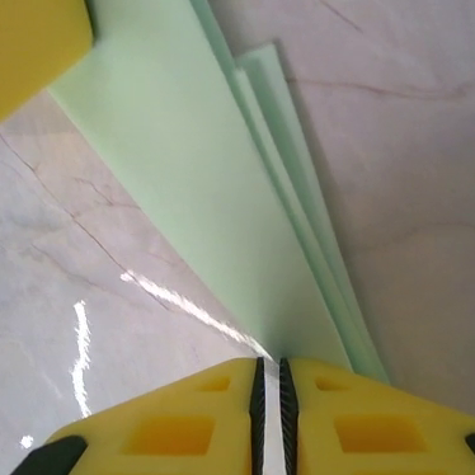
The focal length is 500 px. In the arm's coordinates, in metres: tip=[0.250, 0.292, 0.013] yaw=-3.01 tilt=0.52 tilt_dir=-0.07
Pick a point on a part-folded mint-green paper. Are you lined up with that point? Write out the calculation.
Part-folded mint-green paper: pixel (197, 130)
Spot straight below the gripper: (279, 375)
Error right in the picture ~ -0.015 m
Error up in the picture ~ 0.046 m
Picture right, in the arm's axes = (cos(yaw), sin(yaw)) = (cos(-3.01), sin(-3.01)) = (-0.991, -0.131)
Picture up, in the arm's axes = (-sin(yaw), cos(yaw)) = (0.131, -0.991)
Move = error right * picture right + error up * picture up = -0.015 * (-0.991, -0.131) + 0.046 * (0.131, -0.991) = (0.021, -0.044) m
New position = tip + move = (0.250, 0.292) + (0.021, -0.044) = (0.271, 0.248) m
Length of the move = sqrt(0.021**2 + (-0.044)**2) = 0.049 m
Lined up (within 0.02 m)? 0.049 >= 0.02, so no
